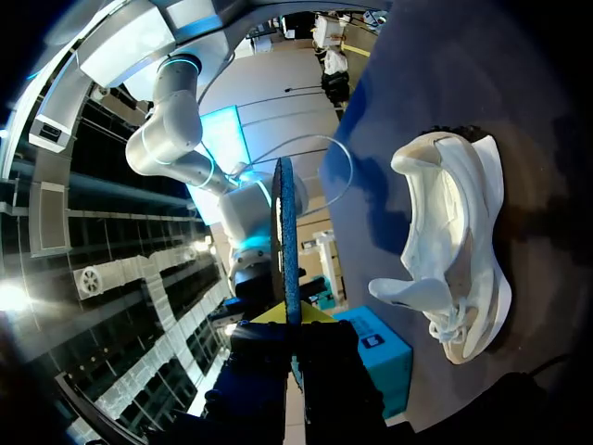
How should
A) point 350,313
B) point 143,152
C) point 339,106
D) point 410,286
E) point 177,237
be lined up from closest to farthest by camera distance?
point 410,286 → point 143,152 → point 350,313 → point 339,106 → point 177,237

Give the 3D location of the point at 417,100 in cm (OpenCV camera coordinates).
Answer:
(18.3, -18.9, 20.5)

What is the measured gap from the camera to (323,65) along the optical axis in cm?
193.4

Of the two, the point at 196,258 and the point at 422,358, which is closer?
the point at 422,358

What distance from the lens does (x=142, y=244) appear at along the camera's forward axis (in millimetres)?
3218

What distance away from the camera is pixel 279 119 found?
2.08 meters

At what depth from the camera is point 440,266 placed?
18.7cm

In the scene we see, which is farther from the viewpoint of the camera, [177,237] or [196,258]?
[196,258]

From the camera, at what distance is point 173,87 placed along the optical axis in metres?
0.29

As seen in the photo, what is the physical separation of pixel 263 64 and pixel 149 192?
3.42m

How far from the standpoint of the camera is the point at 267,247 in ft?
1.11

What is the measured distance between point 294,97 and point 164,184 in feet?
12.46

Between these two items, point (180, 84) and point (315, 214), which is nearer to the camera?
point (180, 84)

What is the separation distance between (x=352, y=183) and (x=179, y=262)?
16.095ft

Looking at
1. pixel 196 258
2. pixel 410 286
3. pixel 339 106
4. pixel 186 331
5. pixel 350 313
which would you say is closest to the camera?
pixel 410 286

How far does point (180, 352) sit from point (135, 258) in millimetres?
2308

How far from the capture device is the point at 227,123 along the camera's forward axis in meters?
1.38

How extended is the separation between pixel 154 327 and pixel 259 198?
432.6cm

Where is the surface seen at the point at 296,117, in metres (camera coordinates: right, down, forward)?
(0.012, -1.312, 2.086)

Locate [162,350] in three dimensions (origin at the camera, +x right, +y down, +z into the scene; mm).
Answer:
(-2721, 2545, 2729)

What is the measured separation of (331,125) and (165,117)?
2208 mm

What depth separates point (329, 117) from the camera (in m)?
2.10

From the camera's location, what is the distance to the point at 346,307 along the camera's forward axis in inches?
71.37
